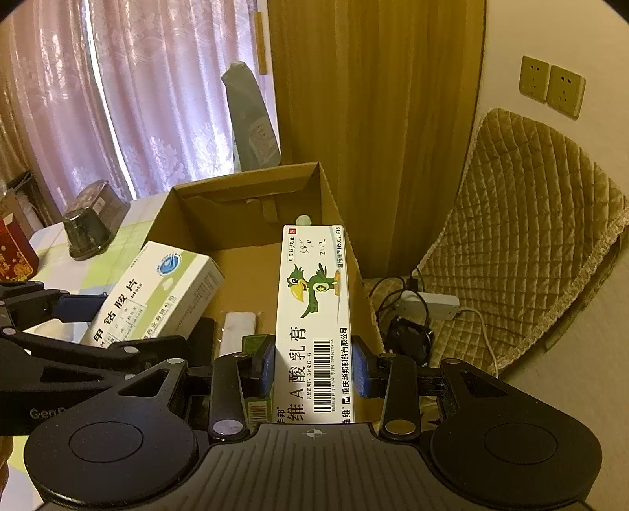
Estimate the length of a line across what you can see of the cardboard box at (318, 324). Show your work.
Real size ≈ 3.4 cm
Edge pixels: (276, 324), (349, 324)
Size in pixels = 349 − 276 = 73 px
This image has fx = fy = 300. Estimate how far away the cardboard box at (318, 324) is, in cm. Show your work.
Distance = focal length × real size / size in pixels = 300 × 3.4 / 73 = 14.0 cm
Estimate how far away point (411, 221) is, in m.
0.835
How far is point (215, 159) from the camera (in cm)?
139.2
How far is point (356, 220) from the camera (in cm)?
79.7
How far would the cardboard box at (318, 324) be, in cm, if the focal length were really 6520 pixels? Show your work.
Distance = focal length × real size / size in pixels = 6520 × 3.4 / 73 = 303.7 cm
